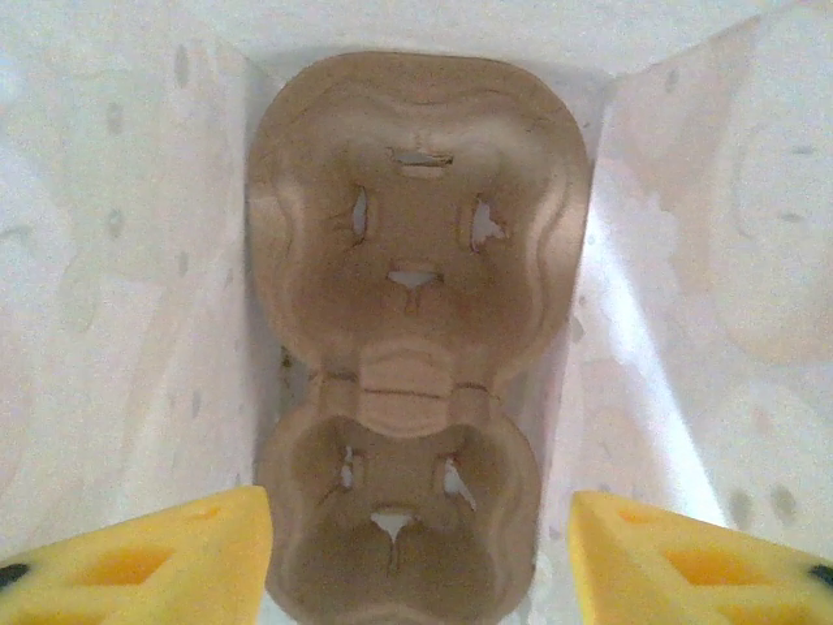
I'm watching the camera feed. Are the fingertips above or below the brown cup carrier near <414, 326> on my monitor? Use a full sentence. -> The fingertips appear below the brown cup carrier near <414, 326> in the photo.
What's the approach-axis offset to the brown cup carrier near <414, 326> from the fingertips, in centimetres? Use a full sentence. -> Along the gripper's pointing direction, the brown cup carrier near <414, 326> lies ahead of the fingertips by 9.2 cm.
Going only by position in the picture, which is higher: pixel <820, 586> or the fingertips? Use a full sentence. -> In the picture, the fingertips appear higher than pixel <820, 586>.
